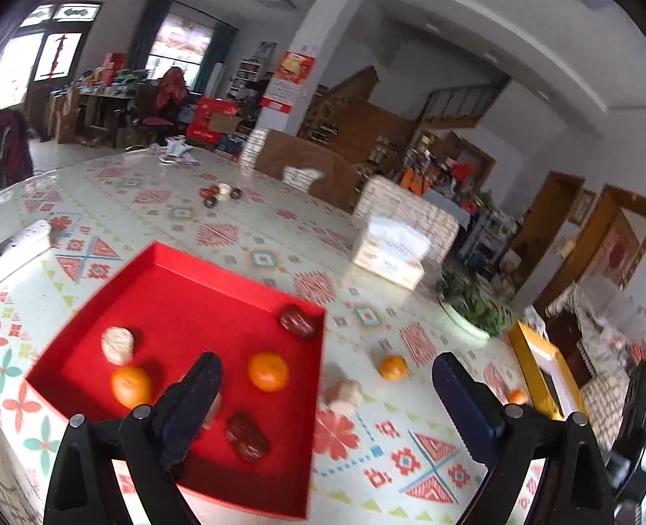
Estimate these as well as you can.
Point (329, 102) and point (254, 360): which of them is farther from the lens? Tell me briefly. It's point (329, 102).
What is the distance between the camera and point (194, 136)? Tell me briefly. Roughly 2.37 metres from the viewpoint.
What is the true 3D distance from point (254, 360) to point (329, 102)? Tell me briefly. roughly 4.01 metres
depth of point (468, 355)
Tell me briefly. Somewhere near 0.41 metres.
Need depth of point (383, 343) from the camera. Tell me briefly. I'd say 0.36 metres.
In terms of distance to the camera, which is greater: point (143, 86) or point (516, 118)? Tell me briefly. Point (516, 118).
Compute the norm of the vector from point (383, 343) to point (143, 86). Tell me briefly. Estimated: 3.78 metres.
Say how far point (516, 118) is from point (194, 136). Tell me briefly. The distance is about 4.72 metres.
